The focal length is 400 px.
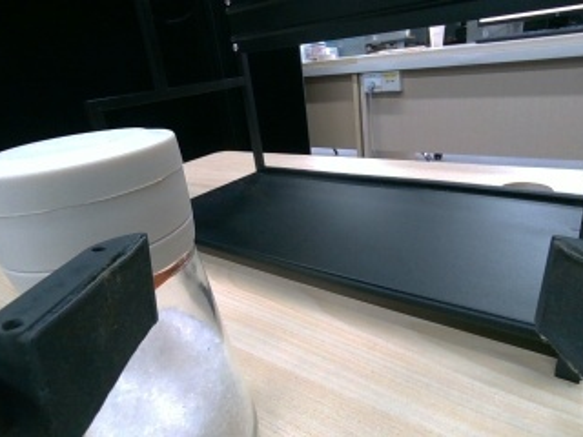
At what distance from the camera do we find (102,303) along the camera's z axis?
2.16 inches

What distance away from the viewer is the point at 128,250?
61mm

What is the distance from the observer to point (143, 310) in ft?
0.221

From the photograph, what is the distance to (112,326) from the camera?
0.058m

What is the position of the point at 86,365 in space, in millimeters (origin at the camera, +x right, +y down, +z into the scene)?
(-26, 19, 52)

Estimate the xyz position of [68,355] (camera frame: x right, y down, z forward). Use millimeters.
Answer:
(-27, 16, 48)

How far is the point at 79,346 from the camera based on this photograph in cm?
5.0

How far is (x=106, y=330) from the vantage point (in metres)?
0.056

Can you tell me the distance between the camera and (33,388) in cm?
4.4

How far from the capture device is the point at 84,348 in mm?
52

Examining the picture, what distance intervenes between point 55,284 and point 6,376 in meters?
0.012

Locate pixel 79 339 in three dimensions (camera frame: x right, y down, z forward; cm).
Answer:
(-2.6, 1.5, 5.0)

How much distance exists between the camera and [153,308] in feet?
0.234
